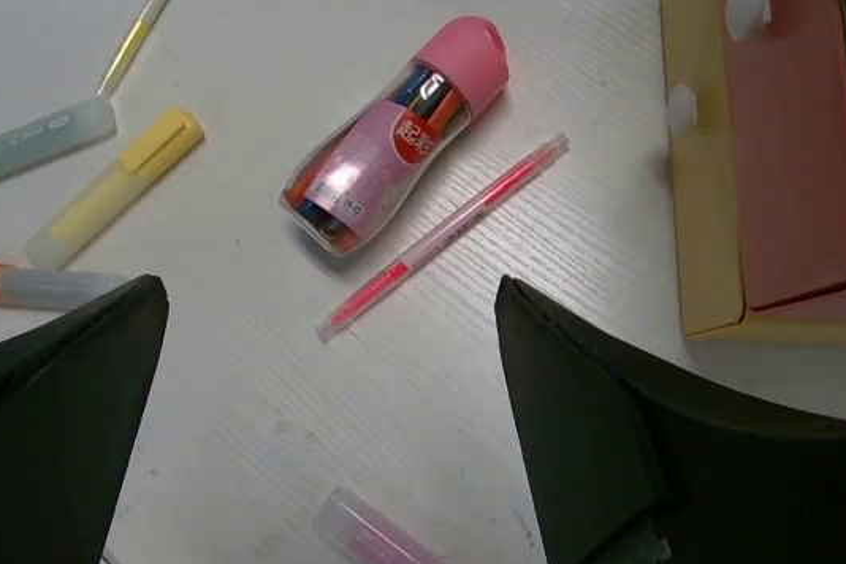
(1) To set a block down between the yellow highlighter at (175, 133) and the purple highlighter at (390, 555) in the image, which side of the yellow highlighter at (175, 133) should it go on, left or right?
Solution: Right.
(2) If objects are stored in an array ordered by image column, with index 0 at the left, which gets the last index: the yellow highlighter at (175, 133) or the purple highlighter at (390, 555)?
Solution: The purple highlighter.
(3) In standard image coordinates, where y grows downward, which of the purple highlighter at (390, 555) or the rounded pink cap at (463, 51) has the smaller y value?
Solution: The rounded pink cap.
